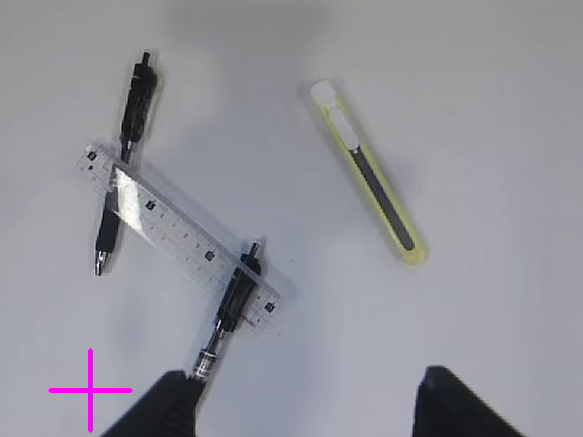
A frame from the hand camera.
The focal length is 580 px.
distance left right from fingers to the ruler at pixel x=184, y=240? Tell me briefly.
Close to 6.8 cm to the left.
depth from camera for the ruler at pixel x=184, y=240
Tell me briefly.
Somewhere near 36.7 cm.
